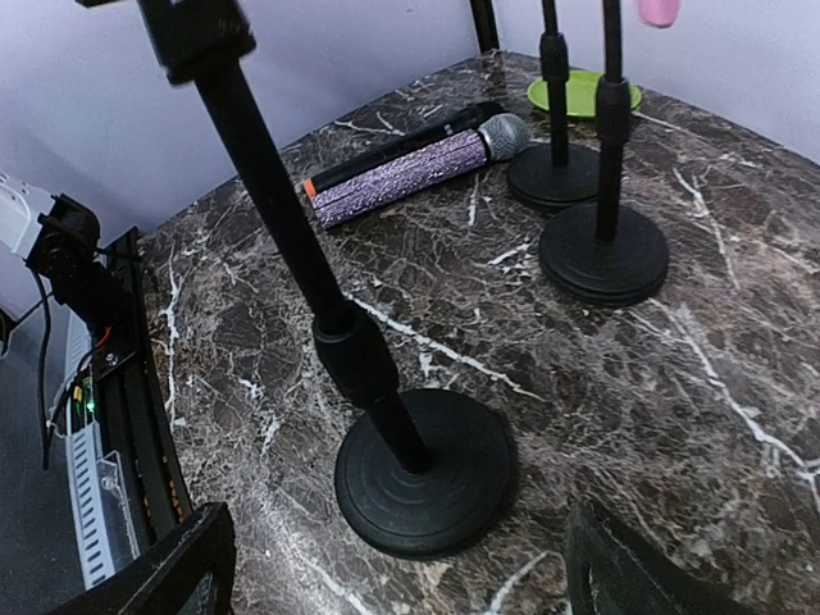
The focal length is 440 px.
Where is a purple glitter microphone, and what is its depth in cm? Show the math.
Position in the image: (502, 137)
Edge pixels: (414, 152), (429, 186)
Size in the image = √((429 - 414)² + (186 - 152)²) = 37 px
Physical size ≈ 3.8 cm
Distance = focal length × physical size / size in the image = 440 × 3.8 / 37 = 45.2 cm
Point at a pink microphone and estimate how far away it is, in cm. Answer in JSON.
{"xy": [659, 18], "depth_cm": 14.7}
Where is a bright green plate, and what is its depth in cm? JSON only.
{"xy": [582, 86], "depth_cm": 51.6}
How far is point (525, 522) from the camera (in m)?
0.220
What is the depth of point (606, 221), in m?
0.295
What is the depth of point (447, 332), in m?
0.322
